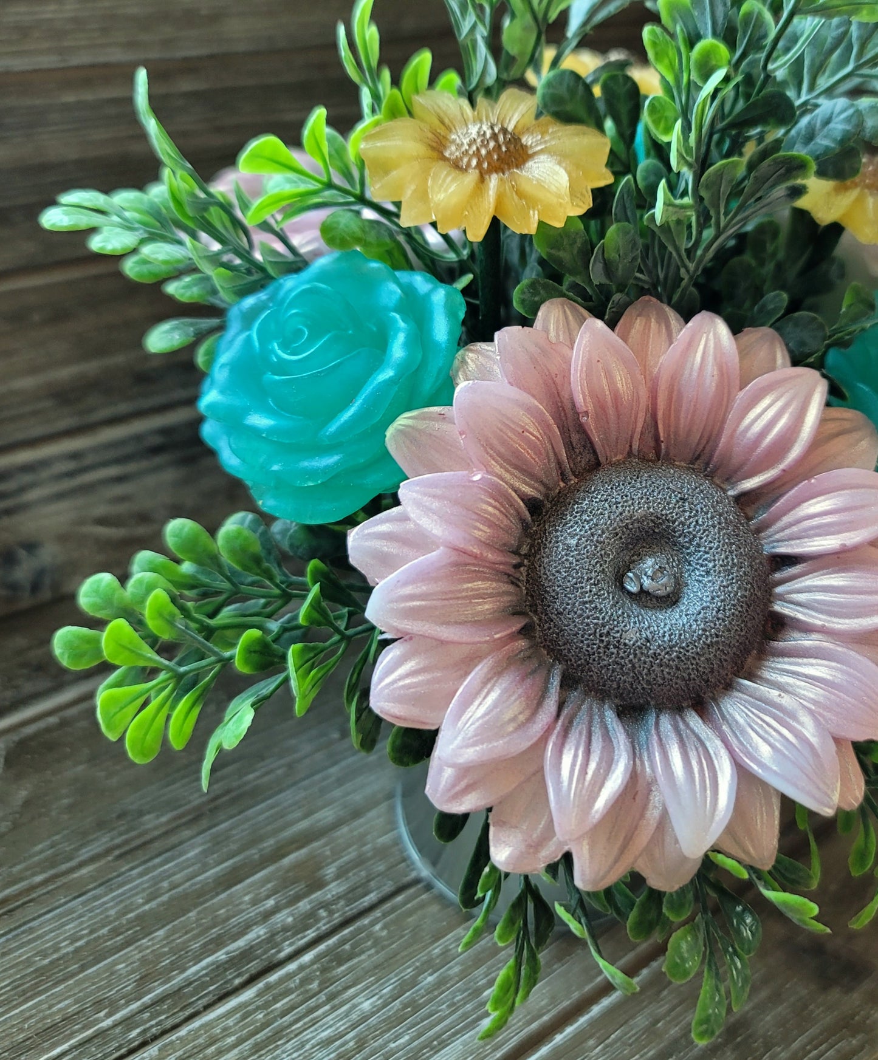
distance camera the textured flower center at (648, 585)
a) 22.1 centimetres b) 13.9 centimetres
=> a
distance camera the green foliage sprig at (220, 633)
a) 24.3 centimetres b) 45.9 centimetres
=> a
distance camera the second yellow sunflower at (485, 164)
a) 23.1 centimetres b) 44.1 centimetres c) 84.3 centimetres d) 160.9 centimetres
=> a
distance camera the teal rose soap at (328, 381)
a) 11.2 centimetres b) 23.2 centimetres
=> b
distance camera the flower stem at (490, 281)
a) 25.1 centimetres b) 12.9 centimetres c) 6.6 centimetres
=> a
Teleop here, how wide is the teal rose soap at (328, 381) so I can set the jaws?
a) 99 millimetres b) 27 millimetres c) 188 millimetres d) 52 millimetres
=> d
